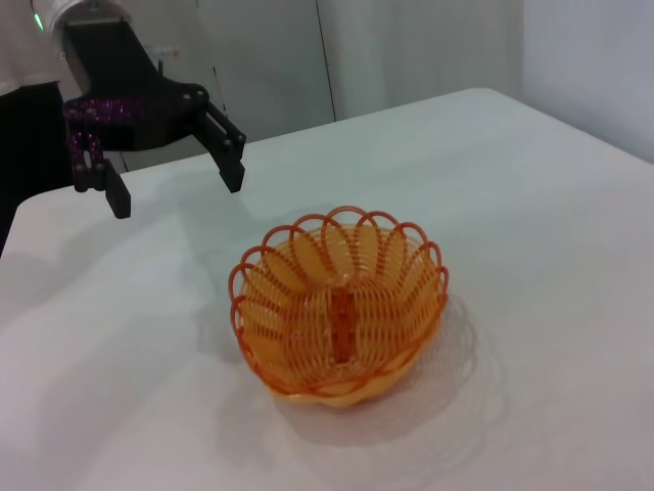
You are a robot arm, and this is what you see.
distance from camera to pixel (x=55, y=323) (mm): 493
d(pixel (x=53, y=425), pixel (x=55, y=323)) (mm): 117
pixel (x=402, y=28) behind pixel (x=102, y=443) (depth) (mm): 843
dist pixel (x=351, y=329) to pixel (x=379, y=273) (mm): 58
